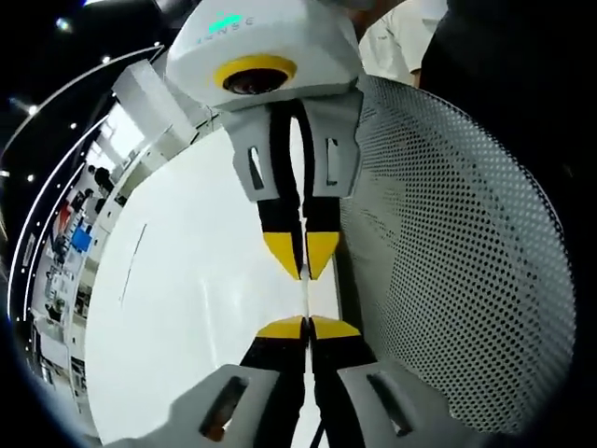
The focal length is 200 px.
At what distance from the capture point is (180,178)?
568 millimetres

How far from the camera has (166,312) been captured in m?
0.267

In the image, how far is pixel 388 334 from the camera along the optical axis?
15.1 cm

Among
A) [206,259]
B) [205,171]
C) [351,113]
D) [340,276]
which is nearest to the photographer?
[351,113]

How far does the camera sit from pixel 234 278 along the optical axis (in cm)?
25.8

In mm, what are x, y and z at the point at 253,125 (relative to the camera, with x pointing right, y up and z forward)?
(-29, 58, 102)

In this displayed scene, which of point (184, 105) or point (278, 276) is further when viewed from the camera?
point (184, 105)

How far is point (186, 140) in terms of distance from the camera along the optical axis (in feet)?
11.736

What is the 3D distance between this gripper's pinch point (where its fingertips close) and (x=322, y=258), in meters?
0.034

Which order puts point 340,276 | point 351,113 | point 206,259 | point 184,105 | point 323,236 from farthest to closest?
1. point 184,105
2. point 206,259
3. point 340,276
4. point 323,236
5. point 351,113

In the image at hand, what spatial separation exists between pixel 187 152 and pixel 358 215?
84.7 cm

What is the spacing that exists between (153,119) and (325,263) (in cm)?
497.9

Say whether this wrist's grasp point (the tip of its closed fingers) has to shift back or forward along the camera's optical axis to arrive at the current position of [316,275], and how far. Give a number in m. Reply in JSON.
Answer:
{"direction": "forward", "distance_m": 0.023}

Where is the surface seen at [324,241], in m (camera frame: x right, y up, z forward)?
(0.014, -0.011, 0.132)

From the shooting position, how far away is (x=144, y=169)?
7.452 feet

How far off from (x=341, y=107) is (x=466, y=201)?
3.49 inches

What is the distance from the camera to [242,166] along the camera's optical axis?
0.381 feet

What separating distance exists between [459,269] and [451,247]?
16 millimetres

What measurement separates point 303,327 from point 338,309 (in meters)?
0.102

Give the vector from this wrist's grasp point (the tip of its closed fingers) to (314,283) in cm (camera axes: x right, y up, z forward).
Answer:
(1.5, -1.5, 9.2)

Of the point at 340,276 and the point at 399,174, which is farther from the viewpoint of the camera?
the point at 340,276

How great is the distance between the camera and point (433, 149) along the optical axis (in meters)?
0.106

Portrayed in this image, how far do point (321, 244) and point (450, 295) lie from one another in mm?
95

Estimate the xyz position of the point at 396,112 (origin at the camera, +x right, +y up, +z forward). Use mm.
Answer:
(76, 92, 129)

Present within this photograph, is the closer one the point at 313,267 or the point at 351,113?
the point at 351,113

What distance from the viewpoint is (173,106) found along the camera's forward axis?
3.182 metres

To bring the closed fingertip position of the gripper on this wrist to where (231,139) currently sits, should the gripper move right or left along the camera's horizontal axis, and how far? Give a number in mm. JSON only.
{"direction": "left", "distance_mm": 42}
